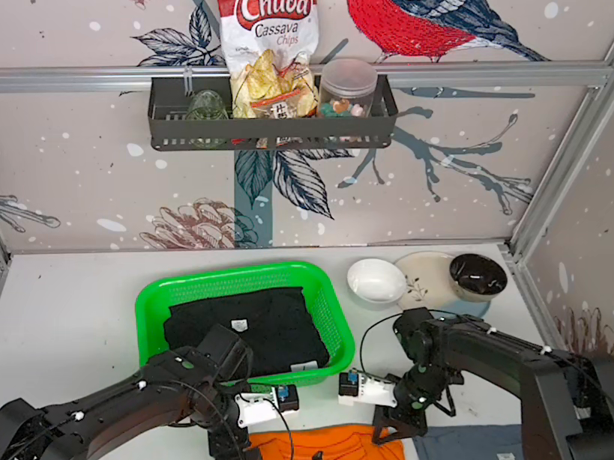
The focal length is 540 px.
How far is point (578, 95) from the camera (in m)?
1.017
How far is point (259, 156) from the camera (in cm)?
113.4
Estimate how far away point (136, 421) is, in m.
0.579
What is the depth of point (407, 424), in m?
0.837
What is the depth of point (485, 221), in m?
1.253
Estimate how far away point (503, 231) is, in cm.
127.3
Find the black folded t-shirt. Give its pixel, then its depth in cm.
(276, 332), 107.6 cm
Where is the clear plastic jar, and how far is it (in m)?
(348, 82), 0.839 m
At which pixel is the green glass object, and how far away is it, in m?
(208, 103), 0.916 m
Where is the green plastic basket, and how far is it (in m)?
(154, 301), 1.031 m
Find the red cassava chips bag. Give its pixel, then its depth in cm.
(273, 73), 84.0 cm
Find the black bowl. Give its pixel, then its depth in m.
(474, 277), 1.130 m
